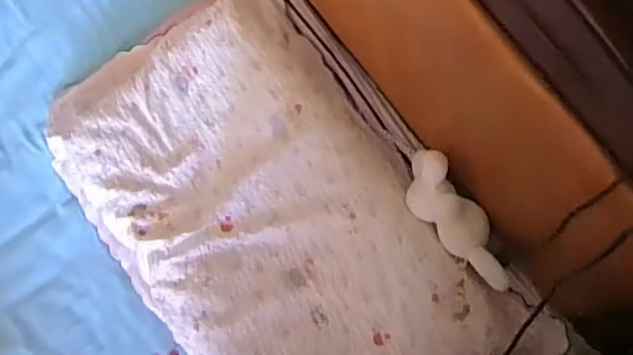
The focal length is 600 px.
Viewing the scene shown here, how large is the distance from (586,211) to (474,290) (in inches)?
7.23

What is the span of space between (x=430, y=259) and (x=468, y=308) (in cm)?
7.2

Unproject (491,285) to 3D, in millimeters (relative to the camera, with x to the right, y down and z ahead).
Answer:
(207, 128, 714)

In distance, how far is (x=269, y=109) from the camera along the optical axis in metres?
0.767

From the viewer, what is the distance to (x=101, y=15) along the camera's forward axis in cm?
88.9

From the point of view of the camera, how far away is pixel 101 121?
0.796 m

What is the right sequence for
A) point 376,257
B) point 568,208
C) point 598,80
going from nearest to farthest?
point 598,80 → point 568,208 → point 376,257

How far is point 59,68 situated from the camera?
0.889 metres

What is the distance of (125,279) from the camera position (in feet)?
2.831

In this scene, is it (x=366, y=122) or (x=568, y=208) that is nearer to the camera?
(x=568, y=208)

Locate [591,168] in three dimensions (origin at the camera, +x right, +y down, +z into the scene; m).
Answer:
(0.255, -0.008, 0.560)

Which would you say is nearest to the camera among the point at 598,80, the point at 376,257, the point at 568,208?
the point at 598,80

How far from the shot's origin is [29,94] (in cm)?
90.3

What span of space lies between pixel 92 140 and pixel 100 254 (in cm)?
17.6

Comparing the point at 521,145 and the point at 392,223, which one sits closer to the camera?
the point at 521,145

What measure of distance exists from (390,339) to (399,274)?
79 mm

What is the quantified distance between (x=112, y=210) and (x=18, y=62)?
1.038ft

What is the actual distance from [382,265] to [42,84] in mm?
567

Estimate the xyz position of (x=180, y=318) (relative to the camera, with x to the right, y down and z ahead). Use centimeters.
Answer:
(-17.1, 17.8, 75.9)

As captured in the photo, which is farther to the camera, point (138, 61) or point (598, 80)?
point (138, 61)

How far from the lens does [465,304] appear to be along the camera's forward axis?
71.3 centimetres

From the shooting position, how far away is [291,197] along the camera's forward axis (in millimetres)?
765

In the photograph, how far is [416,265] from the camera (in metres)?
0.721
